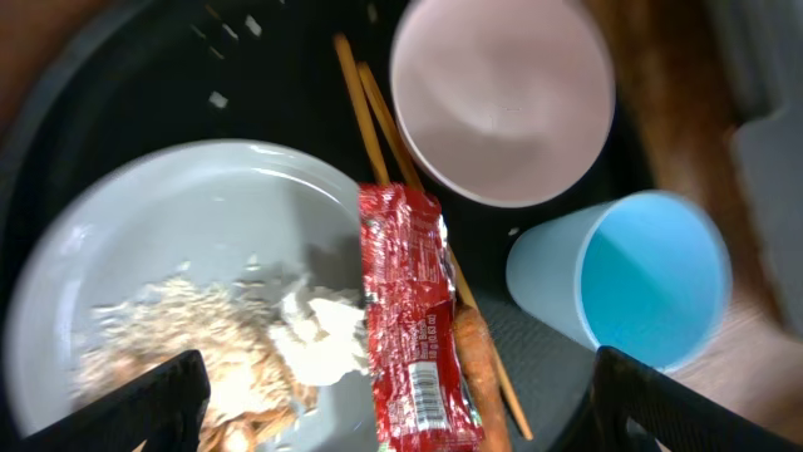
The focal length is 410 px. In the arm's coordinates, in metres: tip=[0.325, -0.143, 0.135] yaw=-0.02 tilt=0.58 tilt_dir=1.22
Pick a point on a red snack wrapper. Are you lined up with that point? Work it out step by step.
Red snack wrapper: at (412, 313)
Where the gripper would land: (355, 314)
Gap right in the image ≈ 0.026 m
Gap up in the image ≈ 0.002 m
Image right, in the arm's axes = (cos(yaw), sin(yaw)) = (cos(-0.02), sin(-0.02)) = (1.000, -0.020)
Image up, in the arm's axes = (-sin(yaw), cos(yaw)) = (0.020, 1.000)
Move = gap right * image right + gap up * image up = 0.026 * (1.000, -0.020) + 0.002 * (0.020, 1.000) = (0.026, 0.001) m
New position = tip + move = (0.325, -0.143) + (0.026, 0.001) = (0.351, -0.142) m
Length of the move = sqrt(0.026^2 + 0.001^2) = 0.026 m
Lined up (within 0.02 m)? 0.026 >= 0.02, so no
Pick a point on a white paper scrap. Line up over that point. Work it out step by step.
White paper scrap: at (319, 342)
Where the gripper would land: (355, 314)
Gap right in the image ≈ -0.017 m
Gap up in the image ≈ -0.015 m
Image right, in the arm's axes = (cos(yaw), sin(yaw)) = (cos(-0.02), sin(-0.02)) = (1.000, -0.020)
Image up, in the arm's axes = (-sin(yaw), cos(yaw)) = (0.020, 1.000)
Move = gap right * image right + gap up * image up = -0.017 * (1.000, -0.020) + (-0.015) * (0.020, 1.000) = (-0.017, -0.015) m
New position = tip + move = (0.325, -0.143) + (-0.017, -0.015) = (0.308, -0.158) m
Length of the move = sqrt((-0.017)^2 + (-0.015)^2) = 0.023 m
Lined up to begin with (within 0.02 m)? 0.023 >= 0.02, so no
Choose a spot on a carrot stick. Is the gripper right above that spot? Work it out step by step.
Carrot stick: at (484, 376)
Where the gripper would land: (355, 314)
Gap right in the image ≈ 0.072 m
Gap up in the image ≈ -0.036 m
Image right, in the arm's axes = (cos(yaw), sin(yaw)) = (cos(-0.02), sin(-0.02)) = (1.000, -0.020)
Image up, in the arm's axes = (-sin(yaw), cos(yaw)) = (0.020, 1.000)
Move = gap right * image right + gap up * image up = 0.072 * (1.000, -0.020) + (-0.036) * (0.020, 1.000) = (0.071, -0.037) m
New position = tip + move = (0.325, -0.143) + (0.071, -0.037) = (0.396, -0.180) m
Length of the move = sqrt(0.071^2 + (-0.037)^2) = 0.080 m
Lined up (within 0.02 m)? 0.080 >= 0.02, so no
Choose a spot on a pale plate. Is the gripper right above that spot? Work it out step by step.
Pale plate: at (188, 215)
Where the gripper would land: (355, 314)
Gap right in the image ≈ -0.084 m
Gap up in the image ≈ 0.048 m
Image right, in the arm's axes = (cos(yaw), sin(yaw)) = (cos(-0.02), sin(-0.02)) = (1.000, -0.020)
Image up, in the arm's axes = (-sin(yaw), cos(yaw)) = (0.020, 1.000)
Move = gap right * image right + gap up * image up = -0.084 * (1.000, -0.020) + 0.048 * (0.020, 1.000) = (-0.083, 0.050) m
New position = tip + move = (0.325, -0.143) + (-0.083, 0.050) = (0.242, -0.093) m
Length of the move = sqrt((-0.083)^2 + 0.050^2) = 0.097 m
Lined up (within 0.02 m)? 0.097 >= 0.02, so no
